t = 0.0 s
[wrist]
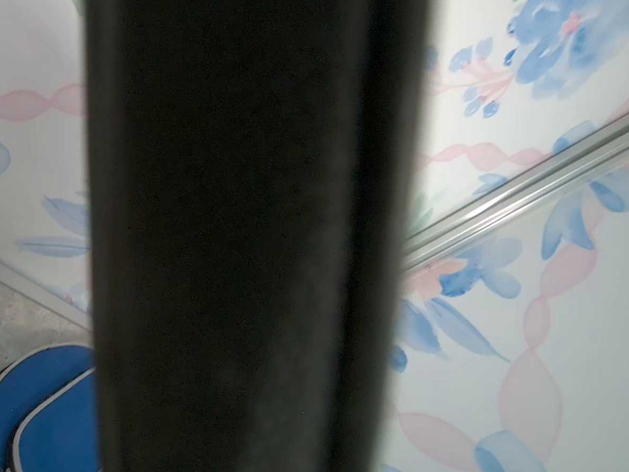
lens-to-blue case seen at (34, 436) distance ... 265 millimeters
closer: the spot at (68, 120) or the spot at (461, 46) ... the spot at (68, 120)
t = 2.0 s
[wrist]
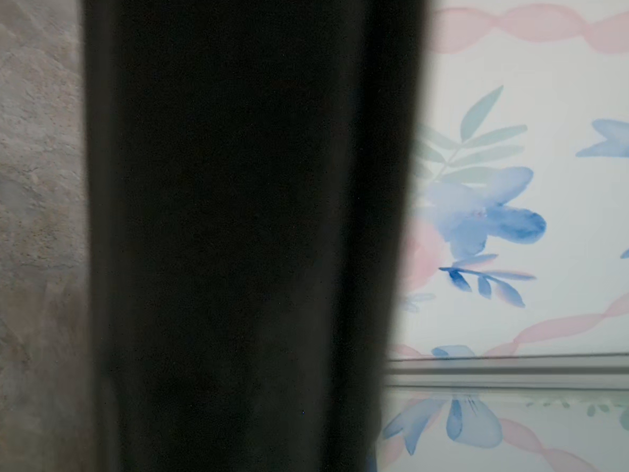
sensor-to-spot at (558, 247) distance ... 385 millimeters
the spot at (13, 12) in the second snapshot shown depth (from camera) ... 142 millimeters
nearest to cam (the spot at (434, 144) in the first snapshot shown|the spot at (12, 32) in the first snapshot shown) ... the spot at (12, 32) in the first snapshot shown
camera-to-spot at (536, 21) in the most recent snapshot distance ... 251 millimeters
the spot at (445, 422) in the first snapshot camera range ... 512 millimeters
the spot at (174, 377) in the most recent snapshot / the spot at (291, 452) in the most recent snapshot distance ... 26 millimeters
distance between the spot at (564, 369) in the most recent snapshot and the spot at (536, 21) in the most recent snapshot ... 407 millimeters
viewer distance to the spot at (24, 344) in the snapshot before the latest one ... 317 millimeters
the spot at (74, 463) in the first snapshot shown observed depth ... 289 millimeters
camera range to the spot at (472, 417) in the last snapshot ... 561 millimeters
